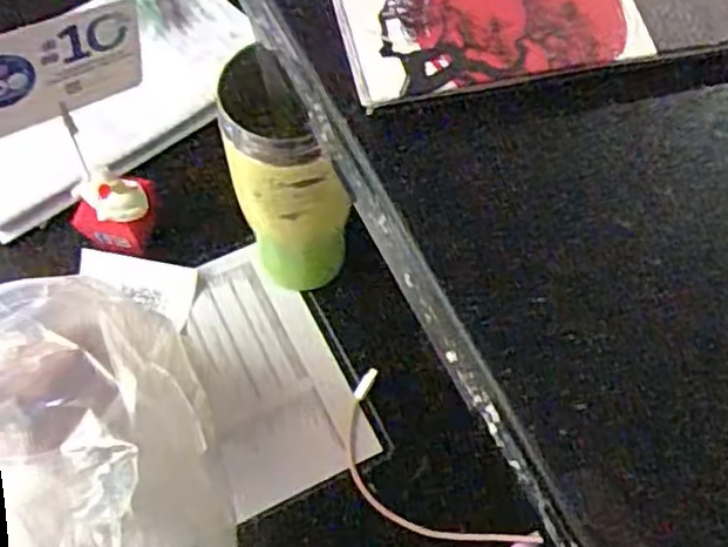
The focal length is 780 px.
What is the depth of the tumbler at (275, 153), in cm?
55.1
